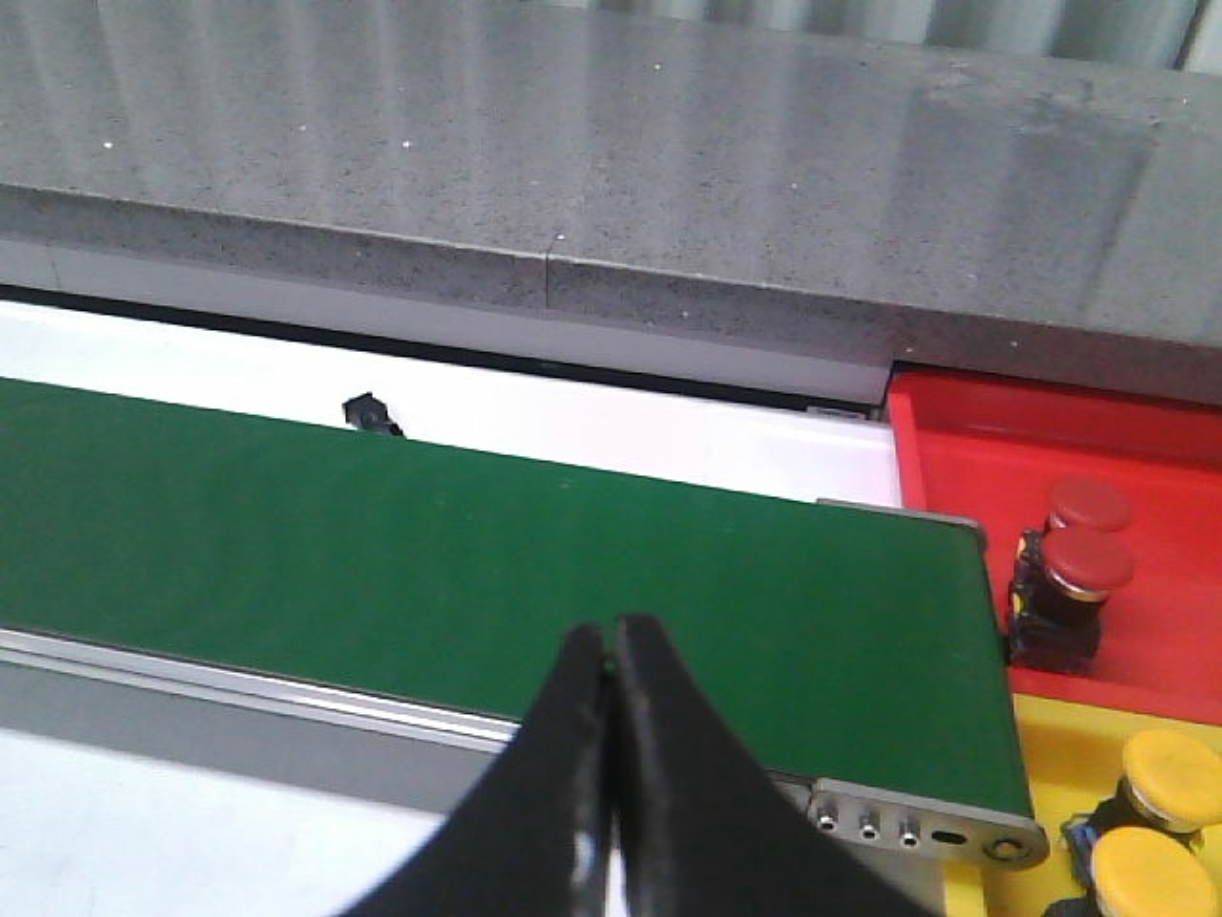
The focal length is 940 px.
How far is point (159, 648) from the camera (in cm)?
36.2
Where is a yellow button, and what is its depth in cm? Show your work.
Position in the image: (1148, 877)
Endpoints: (1093, 872), (1205, 872)
Span in pixels = 1205 - 1093 = 112 px
Actual span ~ 3.6 cm
Depth = focal length * actual span / span in pixels = 940 * 3.6 / 112 = 30.2 cm
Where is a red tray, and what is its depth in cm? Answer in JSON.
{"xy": [986, 444], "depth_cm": 60.3}
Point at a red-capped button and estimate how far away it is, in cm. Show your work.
Position in the image: (1089, 558)
Endpoints: (1045, 559), (1131, 559)
Span in pixels = 1131 - 1045 = 86 px
Actual span ~ 3.7 cm
Depth = focal length * actual span / span in pixels = 940 * 3.7 / 86 = 40.4 cm
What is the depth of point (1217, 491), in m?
0.58
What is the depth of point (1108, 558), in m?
0.42
